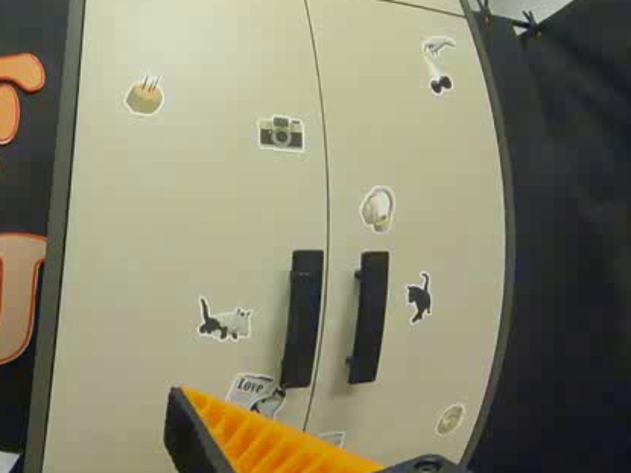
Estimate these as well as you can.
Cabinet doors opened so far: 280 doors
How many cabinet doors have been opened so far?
So far, 280 cabinet doors have been opened.
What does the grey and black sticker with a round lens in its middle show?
A camera
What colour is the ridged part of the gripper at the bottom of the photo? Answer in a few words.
Bright orange
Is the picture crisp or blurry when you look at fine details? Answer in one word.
Blurry
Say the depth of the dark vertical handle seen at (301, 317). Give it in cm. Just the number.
45.3
